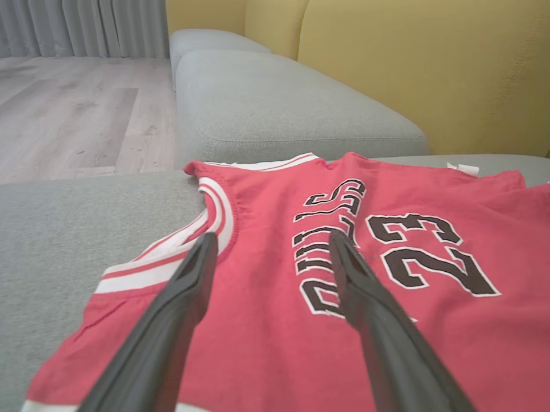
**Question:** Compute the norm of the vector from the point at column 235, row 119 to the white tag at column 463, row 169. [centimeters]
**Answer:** 40.2 cm

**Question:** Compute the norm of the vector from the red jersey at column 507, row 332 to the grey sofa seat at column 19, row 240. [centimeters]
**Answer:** 35.4 cm

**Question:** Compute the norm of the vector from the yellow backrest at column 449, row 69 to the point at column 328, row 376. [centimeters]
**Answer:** 78.2 cm

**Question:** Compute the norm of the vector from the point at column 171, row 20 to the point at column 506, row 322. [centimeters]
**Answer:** 295.2 cm

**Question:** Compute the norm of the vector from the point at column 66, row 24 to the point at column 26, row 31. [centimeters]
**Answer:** 37.6 cm

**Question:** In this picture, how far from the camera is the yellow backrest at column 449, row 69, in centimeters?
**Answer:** 67.3 cm

